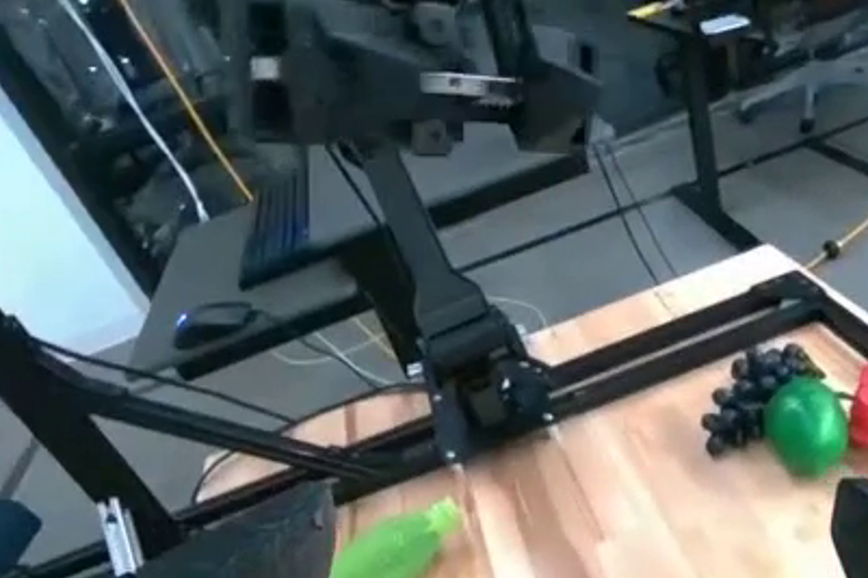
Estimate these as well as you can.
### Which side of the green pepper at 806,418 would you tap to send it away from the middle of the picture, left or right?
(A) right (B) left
B

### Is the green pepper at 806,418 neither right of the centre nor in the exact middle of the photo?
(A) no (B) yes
A

